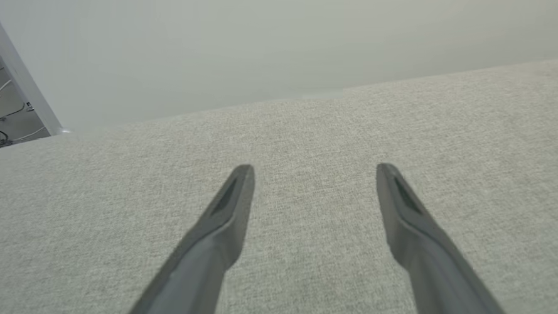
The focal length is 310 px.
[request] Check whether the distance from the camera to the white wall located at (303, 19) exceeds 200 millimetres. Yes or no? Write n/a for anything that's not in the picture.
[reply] yes
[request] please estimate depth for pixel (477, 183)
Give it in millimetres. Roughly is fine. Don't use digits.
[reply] one hundred seventy millimetres
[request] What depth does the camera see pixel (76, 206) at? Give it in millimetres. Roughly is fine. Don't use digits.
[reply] two hundred seven millimetres
